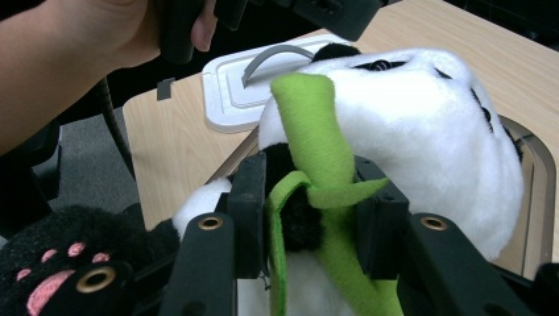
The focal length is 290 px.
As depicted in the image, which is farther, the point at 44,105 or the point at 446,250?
the point at 44,105

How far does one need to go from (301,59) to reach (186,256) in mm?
439

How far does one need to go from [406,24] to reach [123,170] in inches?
44.39

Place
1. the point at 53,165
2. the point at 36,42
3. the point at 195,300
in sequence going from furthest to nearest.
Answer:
the point at 53,165 > the point at 36,42 > the point at 195,300

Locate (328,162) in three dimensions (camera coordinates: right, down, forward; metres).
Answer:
(0.015, 0.001, 0.085)

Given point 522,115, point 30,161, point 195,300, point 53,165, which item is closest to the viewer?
point 195,300

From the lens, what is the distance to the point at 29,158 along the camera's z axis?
29.7cm

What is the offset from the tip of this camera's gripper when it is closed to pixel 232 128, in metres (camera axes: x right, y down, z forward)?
(-0.069, -0.045, 0.259)

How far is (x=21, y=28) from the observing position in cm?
18.0

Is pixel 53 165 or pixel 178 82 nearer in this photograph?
pixel 178 82

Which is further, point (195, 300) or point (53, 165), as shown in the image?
point (53, 165)

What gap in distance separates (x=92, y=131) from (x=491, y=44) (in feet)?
4.895

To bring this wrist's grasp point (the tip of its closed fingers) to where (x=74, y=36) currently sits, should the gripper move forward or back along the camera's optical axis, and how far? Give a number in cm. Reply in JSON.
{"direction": "forward", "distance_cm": 6.1}

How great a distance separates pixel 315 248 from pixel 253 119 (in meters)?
0.299

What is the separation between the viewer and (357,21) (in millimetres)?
147

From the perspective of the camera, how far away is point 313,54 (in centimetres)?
41.8

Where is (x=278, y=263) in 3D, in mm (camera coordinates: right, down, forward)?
(0, 29, 78)

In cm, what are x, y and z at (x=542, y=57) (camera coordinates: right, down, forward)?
(37.6, -14.4, 40.7)

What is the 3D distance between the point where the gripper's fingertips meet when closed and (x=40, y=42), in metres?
0.191

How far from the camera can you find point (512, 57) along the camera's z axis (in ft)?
1.361

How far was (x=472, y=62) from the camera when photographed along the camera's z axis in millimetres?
415

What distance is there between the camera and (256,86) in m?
0.417

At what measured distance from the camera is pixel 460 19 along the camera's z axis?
49.1cm

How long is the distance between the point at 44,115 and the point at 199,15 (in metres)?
0.153

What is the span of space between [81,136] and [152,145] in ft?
3.955

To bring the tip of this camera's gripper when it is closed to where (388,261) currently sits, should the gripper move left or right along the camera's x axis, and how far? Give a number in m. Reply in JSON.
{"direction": "right", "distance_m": 0.021}

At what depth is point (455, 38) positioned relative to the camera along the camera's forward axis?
17.94 inches
